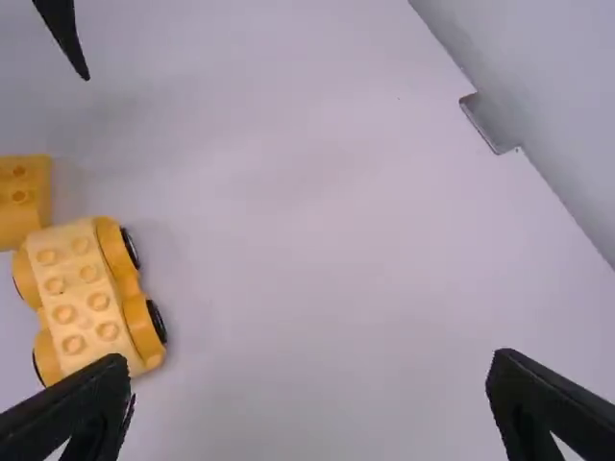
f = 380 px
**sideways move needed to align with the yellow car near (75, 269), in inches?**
4.9 inches to the left

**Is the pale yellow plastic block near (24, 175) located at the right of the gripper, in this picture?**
no

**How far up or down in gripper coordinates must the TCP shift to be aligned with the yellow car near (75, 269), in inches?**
1.1 inches down

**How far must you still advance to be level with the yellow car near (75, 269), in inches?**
approximately 3.8 inches

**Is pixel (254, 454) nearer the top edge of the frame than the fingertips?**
no

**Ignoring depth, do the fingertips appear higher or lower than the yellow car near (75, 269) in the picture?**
lower

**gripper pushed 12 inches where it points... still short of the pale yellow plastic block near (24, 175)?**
no

